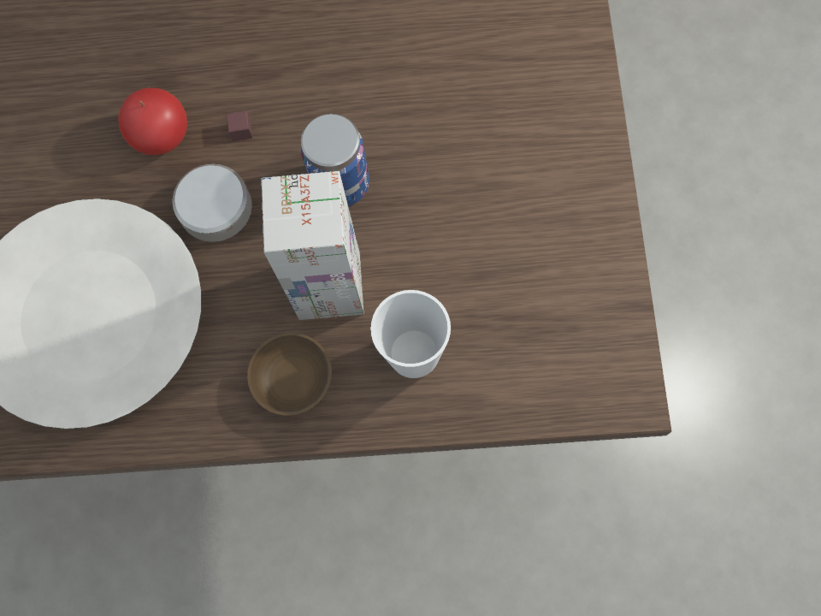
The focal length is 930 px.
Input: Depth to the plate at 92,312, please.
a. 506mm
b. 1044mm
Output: b
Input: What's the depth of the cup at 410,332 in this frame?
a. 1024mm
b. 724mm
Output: a
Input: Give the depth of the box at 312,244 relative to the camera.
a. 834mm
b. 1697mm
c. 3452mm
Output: a
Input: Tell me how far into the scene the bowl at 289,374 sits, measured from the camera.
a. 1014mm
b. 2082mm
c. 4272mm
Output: a
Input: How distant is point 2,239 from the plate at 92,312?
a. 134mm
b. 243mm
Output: a
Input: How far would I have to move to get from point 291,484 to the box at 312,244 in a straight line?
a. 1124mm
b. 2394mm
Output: a
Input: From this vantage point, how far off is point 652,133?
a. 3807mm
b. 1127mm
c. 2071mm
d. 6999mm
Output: c
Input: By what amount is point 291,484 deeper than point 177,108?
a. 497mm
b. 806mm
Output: b
